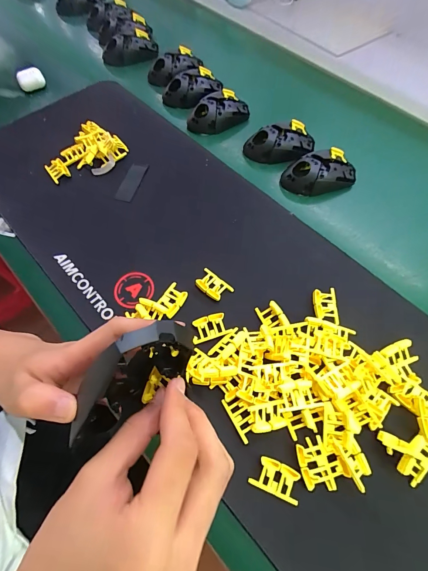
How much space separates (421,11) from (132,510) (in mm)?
958

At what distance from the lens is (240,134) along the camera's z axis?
0.520 meters

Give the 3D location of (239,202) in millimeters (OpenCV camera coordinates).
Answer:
(38, -125, 438)

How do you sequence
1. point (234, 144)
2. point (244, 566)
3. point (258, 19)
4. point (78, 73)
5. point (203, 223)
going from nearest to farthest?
1. point (244, 566)
2. point (203, 223)
3. point (234, 144)
4. point (78, 73)
5. point (258, 19)

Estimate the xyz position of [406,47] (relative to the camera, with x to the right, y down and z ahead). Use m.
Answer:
(0.466, -0.576, 0.708)

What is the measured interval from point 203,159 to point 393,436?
0.430 metres

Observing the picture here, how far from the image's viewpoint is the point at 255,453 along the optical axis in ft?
0.898

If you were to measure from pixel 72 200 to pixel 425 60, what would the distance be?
0.910 metres

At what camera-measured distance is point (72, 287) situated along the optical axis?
14.12 inches

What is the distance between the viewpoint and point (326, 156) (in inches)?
18.00

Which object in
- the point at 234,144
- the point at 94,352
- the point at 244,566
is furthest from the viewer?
the point at 234,144

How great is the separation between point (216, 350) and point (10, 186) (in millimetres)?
389

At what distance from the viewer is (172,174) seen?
1.500ft

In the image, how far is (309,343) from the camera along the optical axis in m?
0.311

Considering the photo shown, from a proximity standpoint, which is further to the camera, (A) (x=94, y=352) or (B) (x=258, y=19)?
(B) (x=258, y=19)

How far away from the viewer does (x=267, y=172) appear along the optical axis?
47.9cm

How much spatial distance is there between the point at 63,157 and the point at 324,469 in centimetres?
52.4

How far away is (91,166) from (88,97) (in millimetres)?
180

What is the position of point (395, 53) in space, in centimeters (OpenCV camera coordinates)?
(44.5, -56.9, 71.8)

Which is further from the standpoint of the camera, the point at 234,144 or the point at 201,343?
the point at 234,144

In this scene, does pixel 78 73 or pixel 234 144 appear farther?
pixel 78 73

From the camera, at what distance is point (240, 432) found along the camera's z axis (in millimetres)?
281

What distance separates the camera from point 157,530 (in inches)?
5.39
